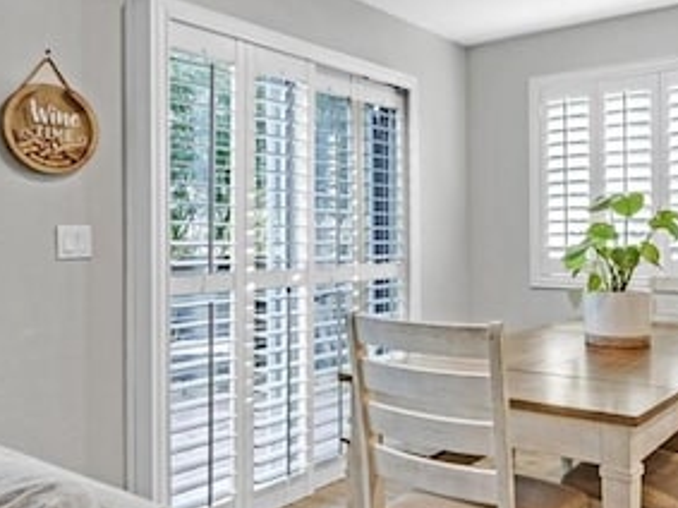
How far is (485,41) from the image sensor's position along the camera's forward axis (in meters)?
4.38

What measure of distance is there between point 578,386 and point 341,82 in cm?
223

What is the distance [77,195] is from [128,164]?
22 cm

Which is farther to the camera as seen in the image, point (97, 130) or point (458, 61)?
point (458, 61)

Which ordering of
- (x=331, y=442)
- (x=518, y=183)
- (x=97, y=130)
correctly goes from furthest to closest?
(x=518, y=183)
(x=331, y=442)
(x=97, y=130)

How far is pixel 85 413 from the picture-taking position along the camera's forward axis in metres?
2.64

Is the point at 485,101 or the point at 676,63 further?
the point at 485,101

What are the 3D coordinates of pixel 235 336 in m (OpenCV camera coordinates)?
(-0.41, 0.34, 3.03)

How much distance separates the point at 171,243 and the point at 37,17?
885 mm

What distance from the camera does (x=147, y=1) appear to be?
2687mm

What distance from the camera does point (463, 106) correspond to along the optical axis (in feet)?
14.7

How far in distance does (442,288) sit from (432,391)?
105 inches

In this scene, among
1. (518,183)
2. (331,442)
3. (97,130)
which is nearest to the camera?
(97,130)

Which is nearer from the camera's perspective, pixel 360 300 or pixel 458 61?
pixel 360 300

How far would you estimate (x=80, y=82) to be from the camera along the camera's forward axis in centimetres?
263

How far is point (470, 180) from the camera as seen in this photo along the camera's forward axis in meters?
4.49

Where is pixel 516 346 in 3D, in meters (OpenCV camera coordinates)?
(0.67, 0.34, 2.51)

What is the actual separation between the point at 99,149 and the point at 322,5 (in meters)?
1.42

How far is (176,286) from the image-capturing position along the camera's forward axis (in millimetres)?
2800

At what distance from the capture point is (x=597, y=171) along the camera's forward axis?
3861 mm

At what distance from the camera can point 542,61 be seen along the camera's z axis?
4125mm

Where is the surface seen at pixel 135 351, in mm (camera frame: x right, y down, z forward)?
(-728, 355, 2722)

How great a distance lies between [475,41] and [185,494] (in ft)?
10.3
